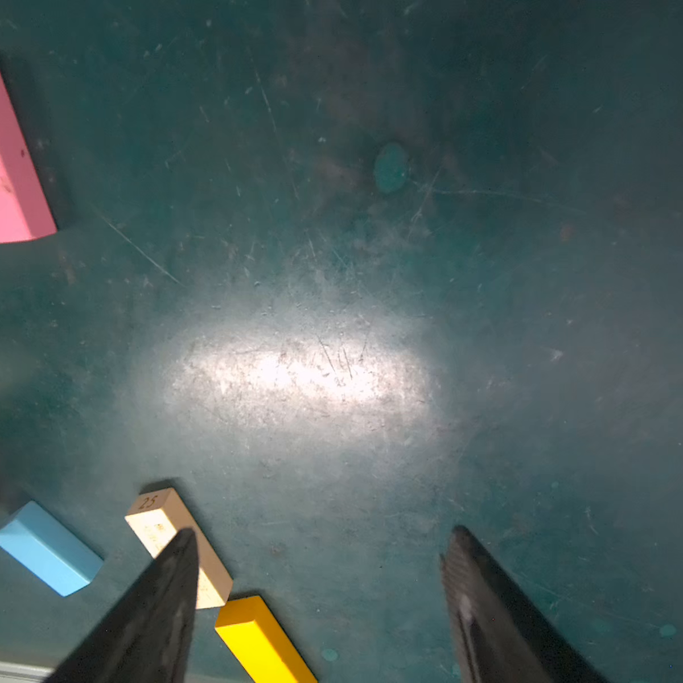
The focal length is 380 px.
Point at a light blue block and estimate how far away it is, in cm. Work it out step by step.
Pixel: (32, 537)
Endpoints: (11, 519), (88, 583)
Span in the image = √((88 - 11)² + (583 - 519)²) = 100 px
True span ≈ 5.9 cm
Depth = focal length × true span / span in the image = 380 × 5.9 / 100 = 22.4 cm
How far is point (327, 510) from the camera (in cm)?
20.7
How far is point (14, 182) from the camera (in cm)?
14.1
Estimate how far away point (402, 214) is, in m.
0.143
